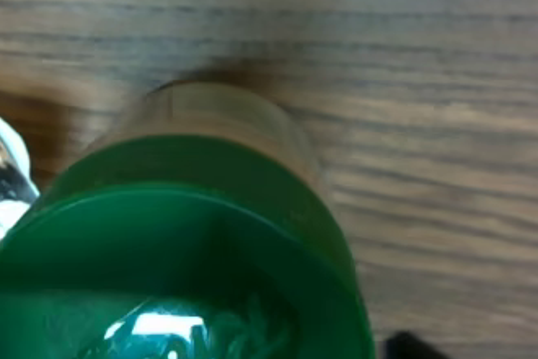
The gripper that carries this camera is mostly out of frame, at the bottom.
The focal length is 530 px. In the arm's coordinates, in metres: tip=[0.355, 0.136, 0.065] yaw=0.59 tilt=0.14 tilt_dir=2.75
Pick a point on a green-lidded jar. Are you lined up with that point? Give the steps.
Green-lidded jar: pixel (171, 338)
Where the gripper would land: (193, 356)
Gap right in the image ≈ -0.002 m
Gap up in the image ≈ 0.012 m
Image right, in the arm's axes = (cos(yaw), sin(yaw)) = (cos(0.59), sin(0.59)) = (0.831, 0.556)
Image up, in the arm's axes = (-sin(yaw), cos(yaw)) = (-0.556, 0.831)
Move = gap right · image right + gap up · image up = -0.002 · (0.831, 0.556) + 0.012 · (-0.556, 0.831) = (-0.008, 0.009) m
New position = tip + move = (0.355, 0.136) + (-0.008, 0.009) = (0.347, 0.145) m
Distance to move = √((-0.008)² + 0.009²) = 0.012 m
Lined up (within 0.02 m)? 0.012 < 0.02, so yes
